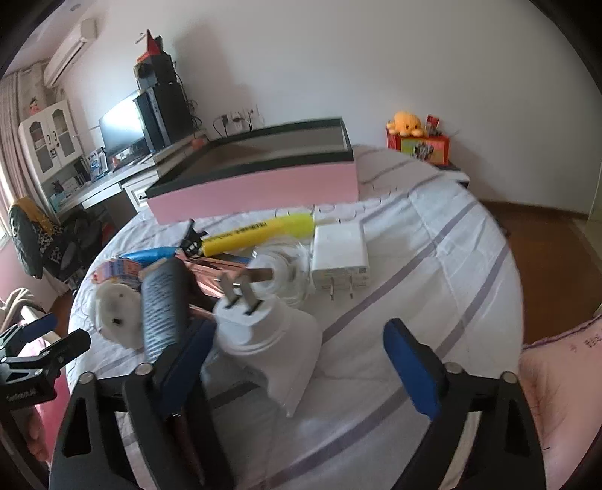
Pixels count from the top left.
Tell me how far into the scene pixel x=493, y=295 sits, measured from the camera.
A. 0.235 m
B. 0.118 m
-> B
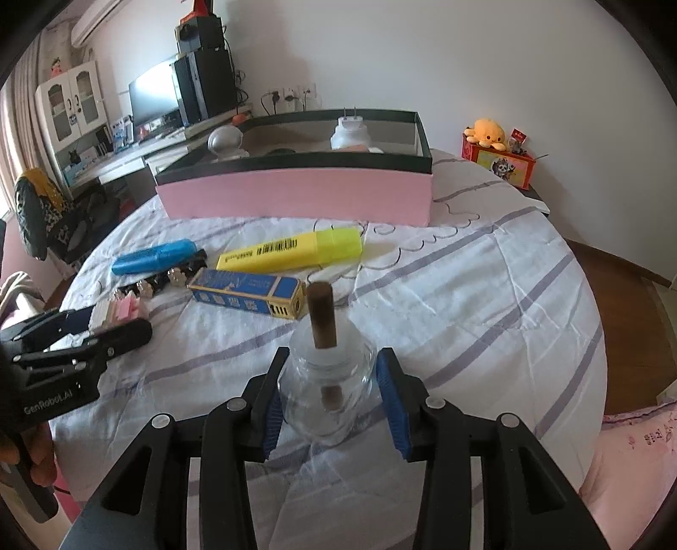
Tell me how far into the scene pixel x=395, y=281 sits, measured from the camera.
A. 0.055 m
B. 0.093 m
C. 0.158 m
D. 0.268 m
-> C
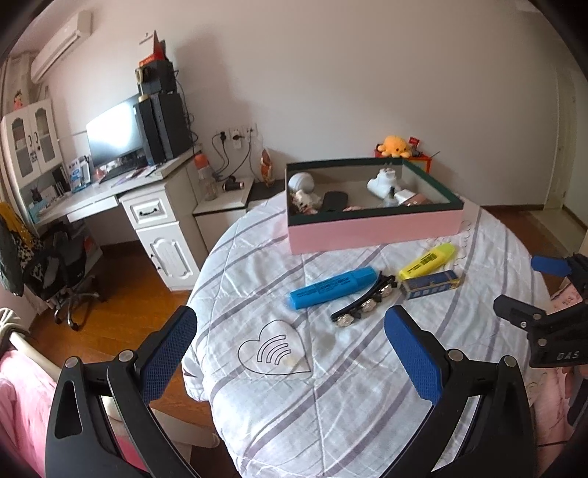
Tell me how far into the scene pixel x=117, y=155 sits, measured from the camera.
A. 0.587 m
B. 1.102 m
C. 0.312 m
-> B
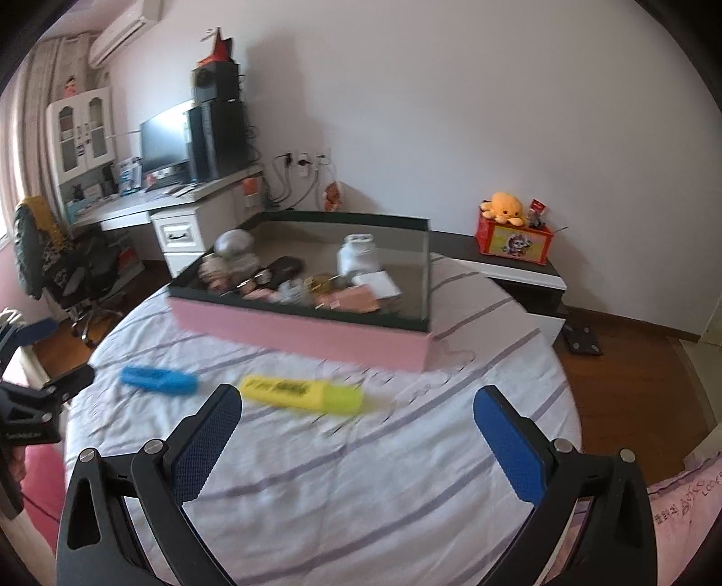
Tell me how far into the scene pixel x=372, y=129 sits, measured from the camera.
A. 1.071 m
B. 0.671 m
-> A
